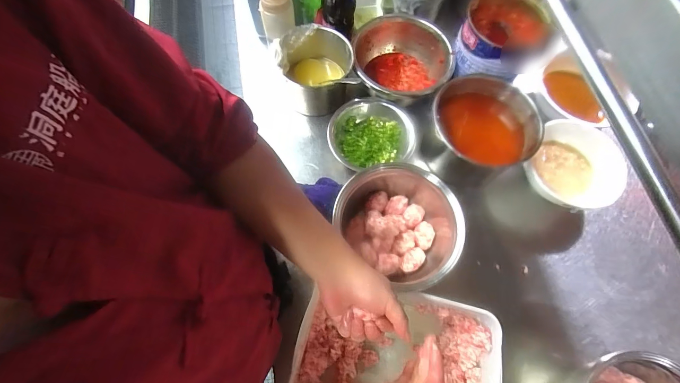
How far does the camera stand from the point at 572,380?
0.544m

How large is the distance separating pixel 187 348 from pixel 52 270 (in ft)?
0.383

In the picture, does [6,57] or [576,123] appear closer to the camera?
[6,57]

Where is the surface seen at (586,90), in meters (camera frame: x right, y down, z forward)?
(0.509, -0.208, 0.674)

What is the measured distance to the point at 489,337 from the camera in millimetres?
504

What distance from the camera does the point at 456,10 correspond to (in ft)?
2.916

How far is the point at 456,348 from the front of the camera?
53.5cm

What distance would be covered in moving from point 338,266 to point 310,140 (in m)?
0.372

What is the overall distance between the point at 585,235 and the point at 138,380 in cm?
75.1

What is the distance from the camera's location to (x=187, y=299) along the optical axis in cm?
26.5

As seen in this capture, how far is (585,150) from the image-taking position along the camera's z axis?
627 mm

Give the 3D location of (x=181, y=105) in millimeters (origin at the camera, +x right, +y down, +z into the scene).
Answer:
(-133, -72, 272)

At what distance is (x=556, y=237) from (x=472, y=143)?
0.821ft

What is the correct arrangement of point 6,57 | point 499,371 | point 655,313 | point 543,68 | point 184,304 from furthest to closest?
1. point 543,68
2. point 655,313
3. point 499,371
4. point 184,304
5. point 6,57

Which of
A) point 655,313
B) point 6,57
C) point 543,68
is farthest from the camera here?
point 543,68

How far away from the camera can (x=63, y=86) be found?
18.4cm

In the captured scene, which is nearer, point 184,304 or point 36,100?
point 36,100

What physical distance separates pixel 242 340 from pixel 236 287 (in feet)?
0.161

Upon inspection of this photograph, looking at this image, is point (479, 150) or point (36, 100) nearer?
point (36, 100)

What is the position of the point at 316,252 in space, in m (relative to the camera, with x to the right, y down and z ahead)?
(-0.028, 0.073, 0.390)

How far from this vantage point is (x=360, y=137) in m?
0.690

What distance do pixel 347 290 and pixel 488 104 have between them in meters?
0.472

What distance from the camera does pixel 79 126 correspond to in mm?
192
